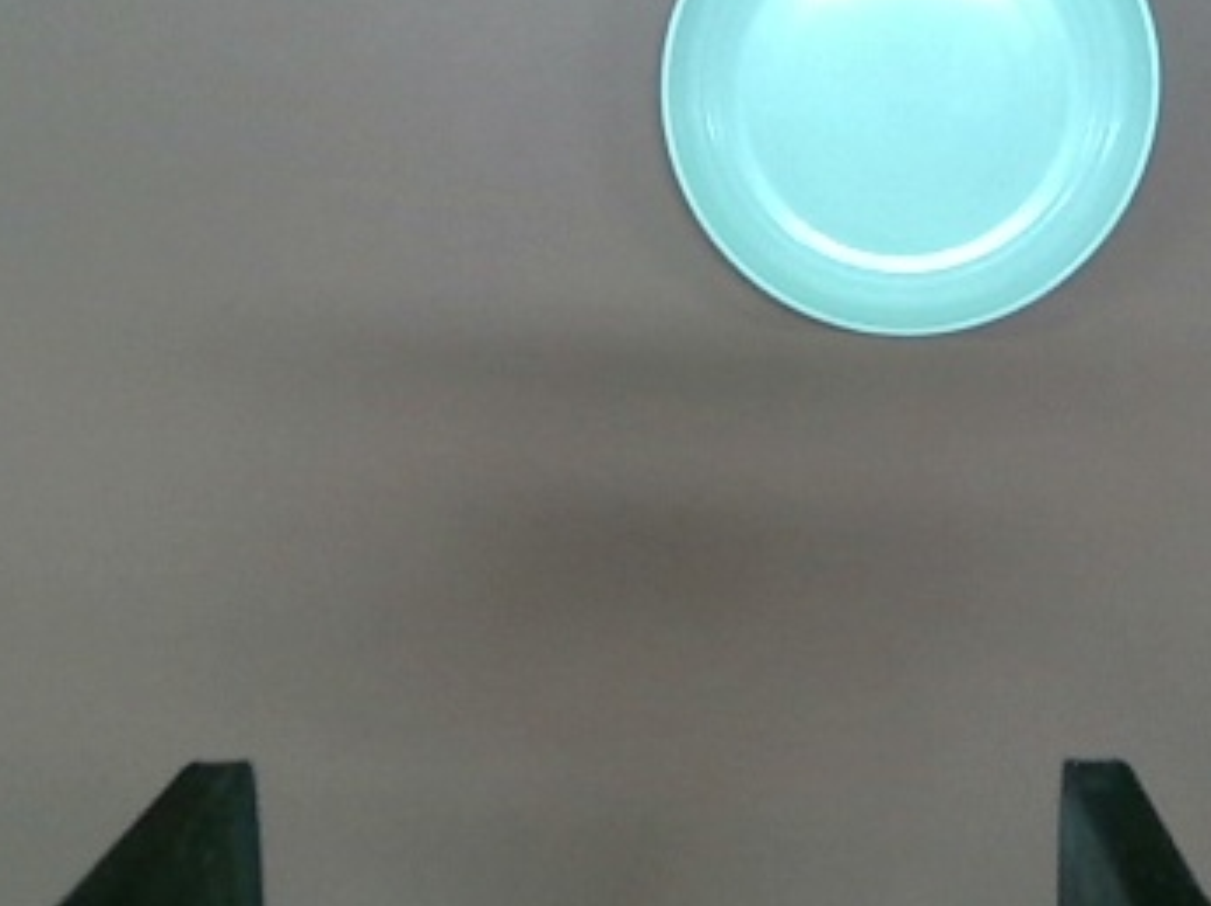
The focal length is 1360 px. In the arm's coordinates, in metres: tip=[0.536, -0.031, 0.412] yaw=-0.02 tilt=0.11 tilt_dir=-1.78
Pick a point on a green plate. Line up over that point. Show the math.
Green plate: pixel (915, 43)
Spot straight below the gripper: (744, 236)
Offset right in the picture ≈ 0.072 m
Offset up in the picture ≈ 0.075 m
Picture right, in the arm's axes = (cos(yaw), sin(yaw)) = (cos(-0.02), sin(-0.02)) = (1.000, -0.020)
Picture up, in the arm's axes = (-sin(yaw), cos(yaw)) = (0.020, 1.000)
Move = offset right * picture right + offset up * picture up = 0.072 * (1.000, -0.020) + 0.075 * (0.020, 1.000) = (0.073, 0.074) m
New position = tip + move = (0.536, -0.031) + (0.073, 0.074) = (0.609, 0.043) m
Length of the move = sqrt(0.073^2 + 0.074^2) = 0.104 m
Lined up to begin with (within 0.02 m)? 0.104 >= 0.02, so no
